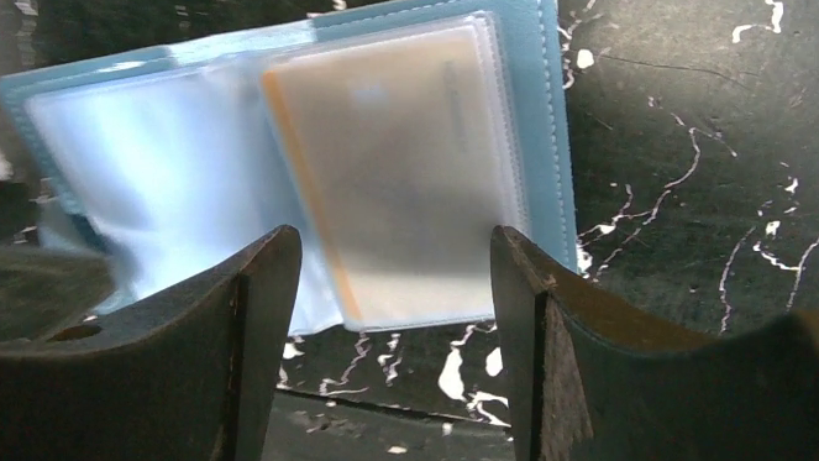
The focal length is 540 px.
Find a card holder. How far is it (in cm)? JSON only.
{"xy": [362, 125], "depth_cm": 13.9}
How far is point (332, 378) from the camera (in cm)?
20.7
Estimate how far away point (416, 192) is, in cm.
14.8
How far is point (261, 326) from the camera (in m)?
0.112
